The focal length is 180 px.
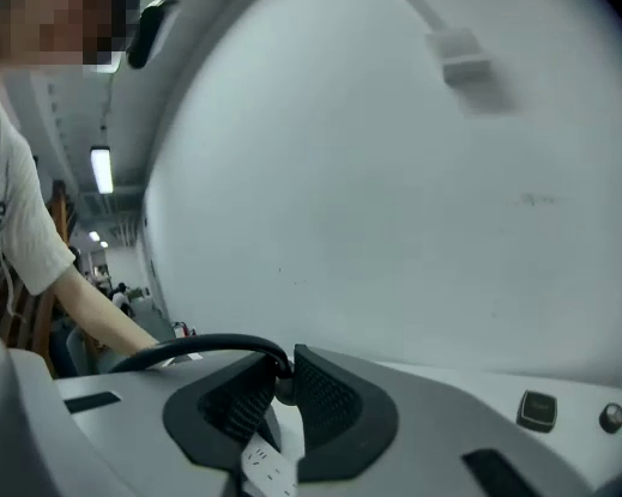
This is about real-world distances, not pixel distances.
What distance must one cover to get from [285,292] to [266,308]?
130 millimetres

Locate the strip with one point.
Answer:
[271,473]

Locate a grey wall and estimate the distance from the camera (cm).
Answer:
[409,195], 30.4 cm

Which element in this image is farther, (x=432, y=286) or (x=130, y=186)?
(x=130, y=186)

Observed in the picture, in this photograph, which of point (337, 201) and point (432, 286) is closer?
point (432, 286)

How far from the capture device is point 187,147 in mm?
865

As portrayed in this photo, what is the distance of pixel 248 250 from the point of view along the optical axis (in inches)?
23.90

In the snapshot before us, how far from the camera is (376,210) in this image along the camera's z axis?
1.122 feet

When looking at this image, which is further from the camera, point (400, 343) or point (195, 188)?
point (195, 188)

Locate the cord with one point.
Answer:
(219, 343)

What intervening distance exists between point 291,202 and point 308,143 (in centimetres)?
15.4

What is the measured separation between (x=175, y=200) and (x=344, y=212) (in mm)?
1309

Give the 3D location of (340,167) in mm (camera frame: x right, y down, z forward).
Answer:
(66, -173, 371)

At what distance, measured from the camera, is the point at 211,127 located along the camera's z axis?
671 mm

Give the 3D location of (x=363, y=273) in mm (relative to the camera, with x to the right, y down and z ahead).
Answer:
(112, 52, 376)

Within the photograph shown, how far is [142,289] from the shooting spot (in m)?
3.960

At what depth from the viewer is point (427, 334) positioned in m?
0.307

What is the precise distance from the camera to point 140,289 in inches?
154.57

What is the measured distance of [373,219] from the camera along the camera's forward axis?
349 millimetres

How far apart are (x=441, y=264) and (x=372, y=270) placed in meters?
0.131
